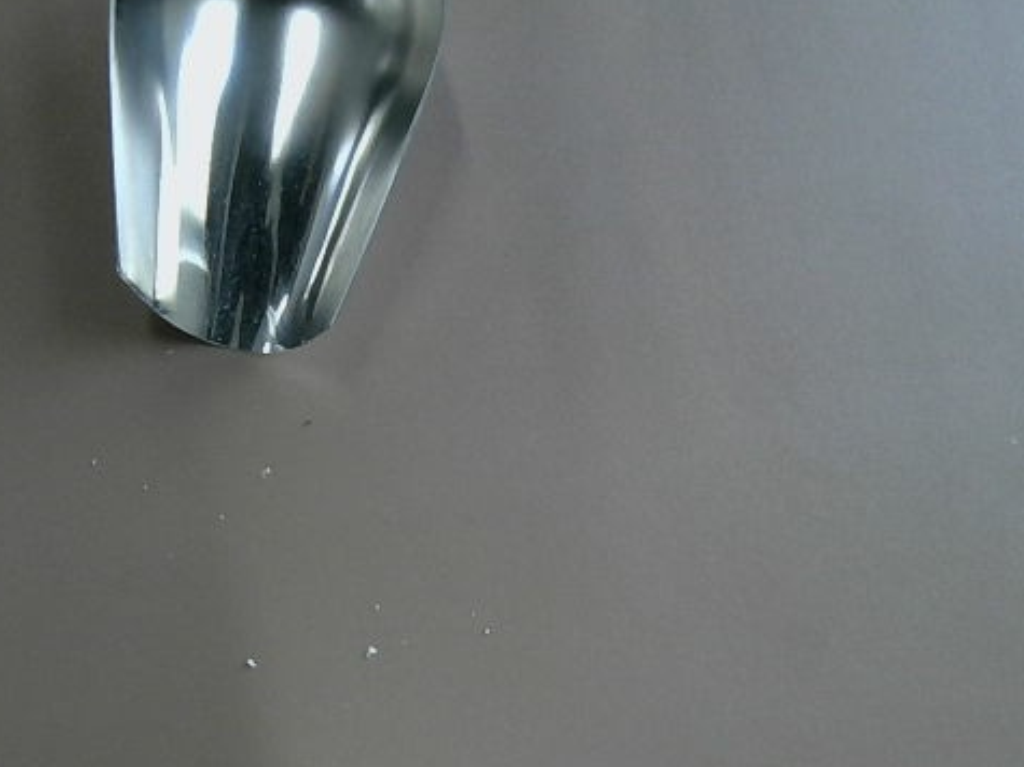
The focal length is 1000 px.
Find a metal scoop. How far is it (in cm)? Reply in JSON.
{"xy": [268, 138], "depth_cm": 30.6}
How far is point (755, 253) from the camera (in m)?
0.330
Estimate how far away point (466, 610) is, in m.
0.328
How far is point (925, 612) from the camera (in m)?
0.330
